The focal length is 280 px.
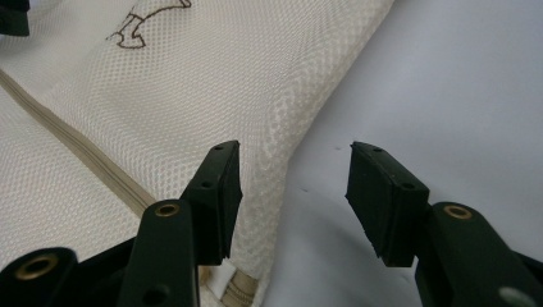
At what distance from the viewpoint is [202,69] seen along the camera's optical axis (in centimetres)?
20.5

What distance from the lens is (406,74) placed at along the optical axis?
0.502ft

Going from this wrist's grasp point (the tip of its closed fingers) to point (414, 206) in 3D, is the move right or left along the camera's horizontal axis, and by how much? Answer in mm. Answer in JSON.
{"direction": "right", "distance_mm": 28}

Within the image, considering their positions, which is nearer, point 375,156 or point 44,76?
point 375,156

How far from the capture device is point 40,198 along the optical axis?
19.6cm

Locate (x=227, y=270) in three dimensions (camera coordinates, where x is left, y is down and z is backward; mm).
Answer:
(21, 56, -131)

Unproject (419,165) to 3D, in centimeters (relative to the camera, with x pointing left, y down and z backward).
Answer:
(-7.0, 0.6, -13.0)

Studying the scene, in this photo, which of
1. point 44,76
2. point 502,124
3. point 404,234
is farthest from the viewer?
point 44,76

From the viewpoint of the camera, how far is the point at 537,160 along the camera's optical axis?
11.8cm

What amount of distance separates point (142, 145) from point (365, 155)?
150 mm

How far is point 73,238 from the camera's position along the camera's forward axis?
17.4 centimetres

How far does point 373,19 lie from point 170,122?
0.140 metres

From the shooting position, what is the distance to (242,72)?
0.636 ft

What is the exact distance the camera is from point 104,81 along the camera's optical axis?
0.226m

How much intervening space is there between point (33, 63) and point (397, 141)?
0.351m

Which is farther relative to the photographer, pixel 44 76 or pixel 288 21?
pixel 44 76

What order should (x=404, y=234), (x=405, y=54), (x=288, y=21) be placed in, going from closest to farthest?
1. (x=404, y=234)
2. (x=405, y=54)
3. (x=288, y=21)

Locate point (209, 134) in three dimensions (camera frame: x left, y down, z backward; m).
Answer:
(0.039, -0.012, -0.177)

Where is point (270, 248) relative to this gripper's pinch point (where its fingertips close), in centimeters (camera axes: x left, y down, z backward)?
(0.9, 3.8, -1.7)

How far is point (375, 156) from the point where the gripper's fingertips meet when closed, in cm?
3.6

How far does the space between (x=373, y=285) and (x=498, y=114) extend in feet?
0.327

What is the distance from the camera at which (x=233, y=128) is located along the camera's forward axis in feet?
0.572

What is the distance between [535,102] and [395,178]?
4.27 inches

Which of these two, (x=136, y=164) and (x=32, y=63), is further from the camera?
(x=32, y=63)

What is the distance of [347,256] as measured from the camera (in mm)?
125

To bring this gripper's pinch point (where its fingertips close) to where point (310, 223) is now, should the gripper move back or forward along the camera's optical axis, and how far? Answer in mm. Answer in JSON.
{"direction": "forward", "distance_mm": 22}

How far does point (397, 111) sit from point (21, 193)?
10.24 inches
